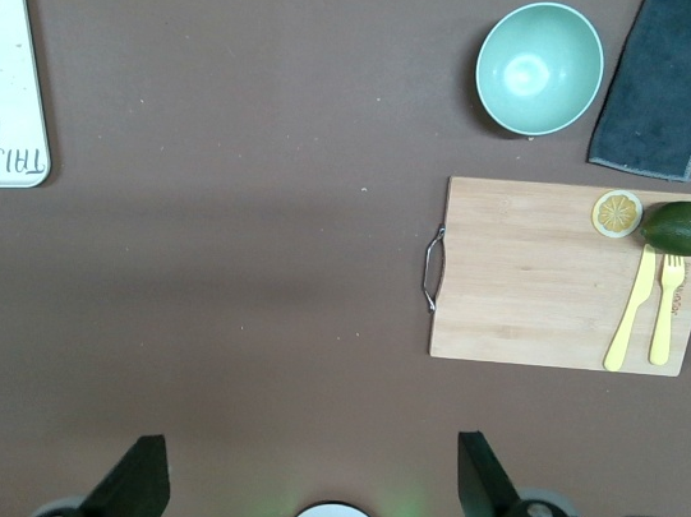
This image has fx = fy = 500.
### Using clock directions with 12 straight ahead, is the cutting board located at (535, 285) nearer 3 o'clock or 9 o'clock for someone behind the camera facing the same way?
3 o'clock

### If this photo were printed as a transparency, would the cutting board located at (535, 285) appear on the left or right when viewed face-down?
left

